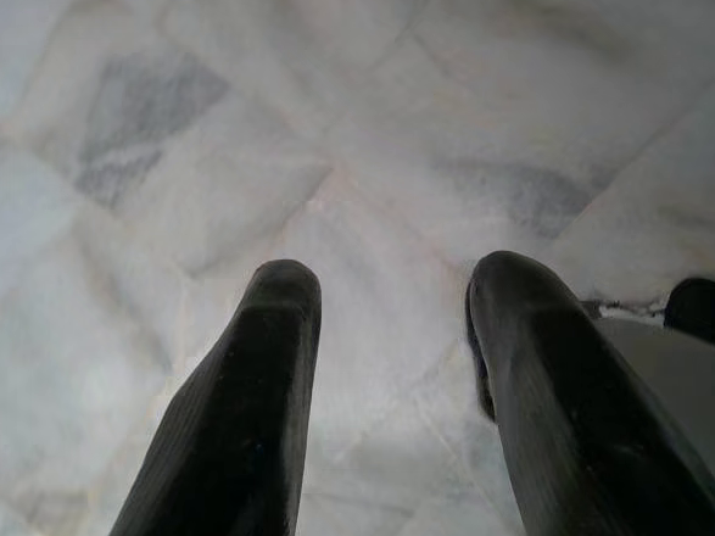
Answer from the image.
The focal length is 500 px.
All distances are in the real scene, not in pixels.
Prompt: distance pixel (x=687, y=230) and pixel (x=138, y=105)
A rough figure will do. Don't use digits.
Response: Twenty-nine inches

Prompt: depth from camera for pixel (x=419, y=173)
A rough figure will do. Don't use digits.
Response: Twenty-five inches

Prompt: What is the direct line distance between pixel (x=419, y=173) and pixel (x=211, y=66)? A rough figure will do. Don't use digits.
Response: Thirteen inches

